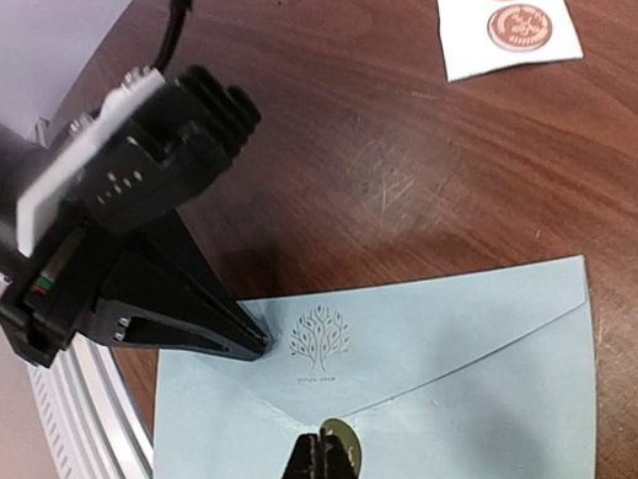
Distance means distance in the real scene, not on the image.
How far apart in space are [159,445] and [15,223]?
0.150m

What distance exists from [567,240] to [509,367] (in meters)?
0.051

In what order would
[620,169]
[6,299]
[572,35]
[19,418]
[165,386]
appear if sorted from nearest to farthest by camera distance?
[6,299]
[620,169]
[572,35]
[165,386]
[19,418]

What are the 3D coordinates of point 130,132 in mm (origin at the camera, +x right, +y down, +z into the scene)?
(-42, -24, 84)

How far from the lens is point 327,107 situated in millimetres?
218

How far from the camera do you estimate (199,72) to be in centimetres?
9.1

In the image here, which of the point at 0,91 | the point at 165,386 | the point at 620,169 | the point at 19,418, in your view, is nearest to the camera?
the point at 620,169

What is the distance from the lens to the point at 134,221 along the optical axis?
10.4 centimetres

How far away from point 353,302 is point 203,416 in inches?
3.99

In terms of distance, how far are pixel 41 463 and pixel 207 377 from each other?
9.37 inches

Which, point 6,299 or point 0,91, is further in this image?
point 0,91

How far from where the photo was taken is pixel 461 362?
5.71 inches

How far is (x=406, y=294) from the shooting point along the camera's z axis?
16.4 cm

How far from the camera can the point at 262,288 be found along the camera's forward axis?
20.5 centimetres

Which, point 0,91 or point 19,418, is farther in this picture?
point 0,91

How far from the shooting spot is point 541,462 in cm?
11.8

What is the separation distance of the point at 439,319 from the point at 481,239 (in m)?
0.035

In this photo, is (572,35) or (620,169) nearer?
(620,169)

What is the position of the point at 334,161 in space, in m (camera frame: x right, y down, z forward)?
(0.008, -0.038, 0.204)

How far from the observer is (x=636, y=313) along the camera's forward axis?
116 millimetres

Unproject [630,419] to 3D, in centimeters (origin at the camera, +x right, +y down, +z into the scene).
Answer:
(10.7, 6.2, 10.7)

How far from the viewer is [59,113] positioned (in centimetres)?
48.5

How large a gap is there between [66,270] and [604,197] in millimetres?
197
